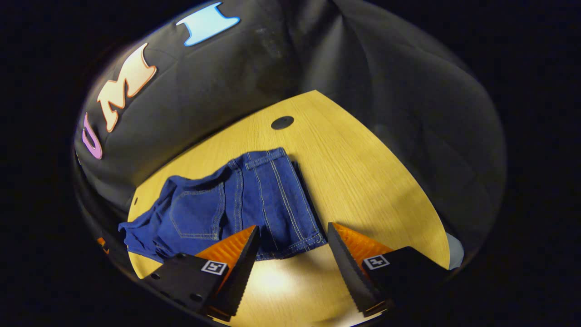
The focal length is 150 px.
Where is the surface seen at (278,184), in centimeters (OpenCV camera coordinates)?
(-1.4, 2.4, 18.8)

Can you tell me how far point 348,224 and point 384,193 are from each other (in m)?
0.063

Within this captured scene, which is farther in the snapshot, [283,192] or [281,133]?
[281,133]

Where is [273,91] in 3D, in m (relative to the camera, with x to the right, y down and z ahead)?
(-0.046, -0.254, 0.374)

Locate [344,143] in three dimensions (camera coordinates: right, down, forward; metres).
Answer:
(0.090, -0.046, 0.225)

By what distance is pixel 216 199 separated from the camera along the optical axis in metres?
0.203

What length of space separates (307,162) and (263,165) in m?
0.066

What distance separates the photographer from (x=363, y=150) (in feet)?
0.668

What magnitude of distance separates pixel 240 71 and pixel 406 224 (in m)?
0.489

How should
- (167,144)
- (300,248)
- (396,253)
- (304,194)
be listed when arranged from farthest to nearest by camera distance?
(167,144)
(304,194)
(300,248)
(396,253)

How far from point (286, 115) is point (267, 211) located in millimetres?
270

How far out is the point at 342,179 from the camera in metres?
0.184

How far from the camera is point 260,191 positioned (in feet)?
0.616

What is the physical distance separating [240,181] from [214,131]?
0.307 m

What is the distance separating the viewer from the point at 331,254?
0.124m

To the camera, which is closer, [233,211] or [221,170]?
[233,211]

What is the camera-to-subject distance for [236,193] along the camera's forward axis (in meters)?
0.200

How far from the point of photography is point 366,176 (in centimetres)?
17.4

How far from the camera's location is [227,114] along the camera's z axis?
1.263ft

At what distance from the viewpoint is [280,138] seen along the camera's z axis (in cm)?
28.3

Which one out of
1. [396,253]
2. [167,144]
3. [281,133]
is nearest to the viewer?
[396,253]

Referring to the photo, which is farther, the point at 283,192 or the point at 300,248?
the point at 283,192

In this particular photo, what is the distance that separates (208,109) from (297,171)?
351mm
